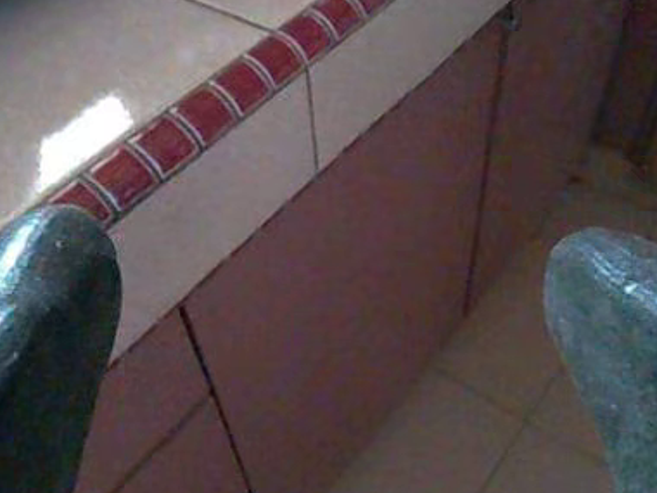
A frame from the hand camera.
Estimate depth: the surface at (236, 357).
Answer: 460 mm from the camera.
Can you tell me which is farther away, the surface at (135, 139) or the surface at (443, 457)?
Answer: That's the surface at (443, 457).
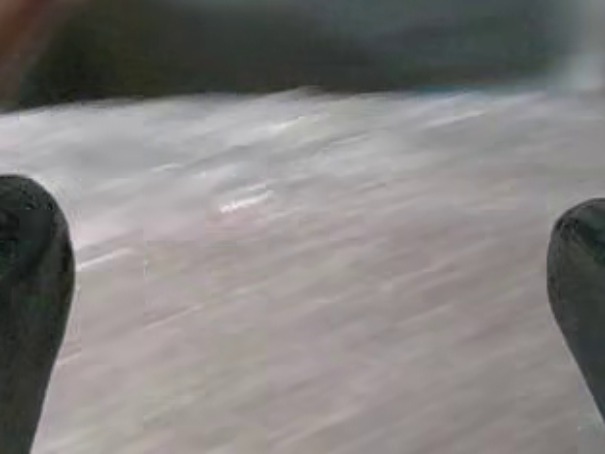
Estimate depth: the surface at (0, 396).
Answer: 76 mm from the camera.
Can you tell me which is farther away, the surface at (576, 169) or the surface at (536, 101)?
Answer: That's the surface at (536, 101).
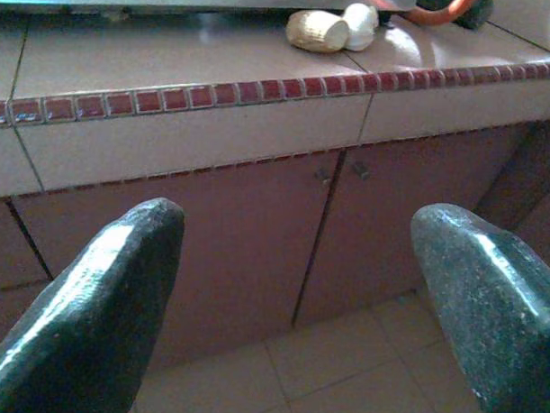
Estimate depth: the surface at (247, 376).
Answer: 793 mm from the camera.
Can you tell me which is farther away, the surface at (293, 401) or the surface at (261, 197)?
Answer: That's the surface at (293, 401).
